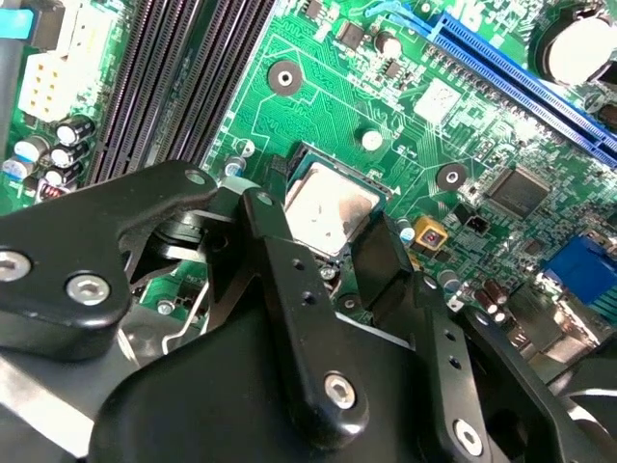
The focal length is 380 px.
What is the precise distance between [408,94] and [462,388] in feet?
0.325

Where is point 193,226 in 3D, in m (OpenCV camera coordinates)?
(-0.031, -0.001, 0.104)

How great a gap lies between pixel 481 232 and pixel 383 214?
0.041 meters

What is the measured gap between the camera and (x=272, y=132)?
14.1 centimetres

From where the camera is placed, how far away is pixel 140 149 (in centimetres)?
13.7

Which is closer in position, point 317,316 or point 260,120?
point 317,316

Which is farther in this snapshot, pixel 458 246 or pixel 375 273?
pixel 458 246

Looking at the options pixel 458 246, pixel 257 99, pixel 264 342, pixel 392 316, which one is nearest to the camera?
pixel 264 342

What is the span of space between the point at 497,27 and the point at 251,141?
0.092m

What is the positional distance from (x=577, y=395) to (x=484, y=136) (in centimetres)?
9.9

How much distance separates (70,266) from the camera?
62mm

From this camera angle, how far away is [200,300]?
165 millimetres

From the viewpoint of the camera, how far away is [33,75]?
119mm

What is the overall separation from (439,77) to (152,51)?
0.316ft

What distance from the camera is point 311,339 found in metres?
0.070

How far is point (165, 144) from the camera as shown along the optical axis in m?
0.136

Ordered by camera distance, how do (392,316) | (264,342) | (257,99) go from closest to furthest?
(264,342) < (392,316) < (257,99)

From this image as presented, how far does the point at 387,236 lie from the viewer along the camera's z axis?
0.460ft

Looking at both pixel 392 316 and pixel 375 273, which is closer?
pixel 392 316

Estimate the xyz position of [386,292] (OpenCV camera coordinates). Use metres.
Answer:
(0.026, 0.021, 0.128)

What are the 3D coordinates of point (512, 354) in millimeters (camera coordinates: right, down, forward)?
(58, 35, 107)

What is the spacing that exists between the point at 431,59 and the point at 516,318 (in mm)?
122

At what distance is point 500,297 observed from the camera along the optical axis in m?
0.168
